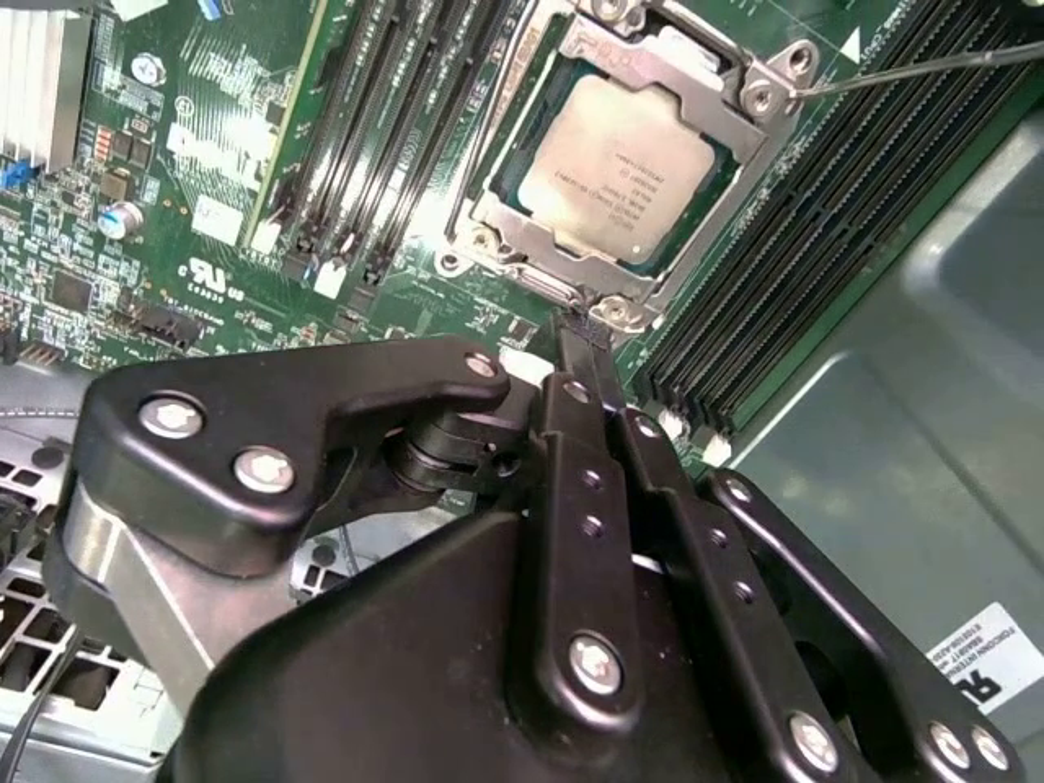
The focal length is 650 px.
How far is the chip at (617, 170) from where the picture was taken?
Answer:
17.3 centimeters
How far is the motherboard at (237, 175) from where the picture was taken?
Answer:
18.3 centimeters
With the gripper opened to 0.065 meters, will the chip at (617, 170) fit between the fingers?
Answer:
yes
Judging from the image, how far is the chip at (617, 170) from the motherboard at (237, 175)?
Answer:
10.7 centimeters
